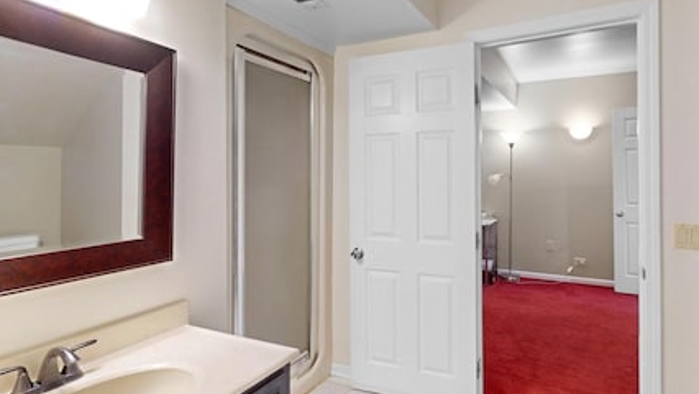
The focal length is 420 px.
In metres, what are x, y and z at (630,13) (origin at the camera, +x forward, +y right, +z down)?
(1.93, 1.34, -0.87)

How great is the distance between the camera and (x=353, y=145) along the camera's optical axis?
103 inches

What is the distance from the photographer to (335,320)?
2747mm

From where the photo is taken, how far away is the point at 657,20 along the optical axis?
186cm

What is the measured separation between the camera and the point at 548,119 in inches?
212

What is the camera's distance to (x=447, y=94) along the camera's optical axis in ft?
7.65

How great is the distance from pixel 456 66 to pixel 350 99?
682 mm

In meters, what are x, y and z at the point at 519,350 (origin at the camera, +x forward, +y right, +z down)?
(3.08, 1.34, 1.21)

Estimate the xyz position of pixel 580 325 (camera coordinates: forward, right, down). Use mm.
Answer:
(3564, 2122, 1182)

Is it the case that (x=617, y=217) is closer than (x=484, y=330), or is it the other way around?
(x=484, y=330)

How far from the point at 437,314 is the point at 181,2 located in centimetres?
192

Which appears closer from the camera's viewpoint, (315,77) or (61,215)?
(61,215)

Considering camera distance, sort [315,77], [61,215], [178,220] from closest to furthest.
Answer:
[61,215]
[178,220]
[315,77]

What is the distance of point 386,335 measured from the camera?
248 cm

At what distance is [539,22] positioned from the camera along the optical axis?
2.16 meters

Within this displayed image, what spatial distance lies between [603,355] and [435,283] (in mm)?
1692

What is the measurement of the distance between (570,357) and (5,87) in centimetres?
341

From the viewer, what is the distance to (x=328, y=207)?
9.04ft

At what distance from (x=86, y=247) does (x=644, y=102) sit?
2.34 meters

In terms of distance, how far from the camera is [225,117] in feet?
6.38

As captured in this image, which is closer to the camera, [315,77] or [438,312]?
[438,312]

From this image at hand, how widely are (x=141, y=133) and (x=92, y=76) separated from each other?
0.22m

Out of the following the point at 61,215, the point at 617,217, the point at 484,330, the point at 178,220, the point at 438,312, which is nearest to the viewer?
the point at 61,215
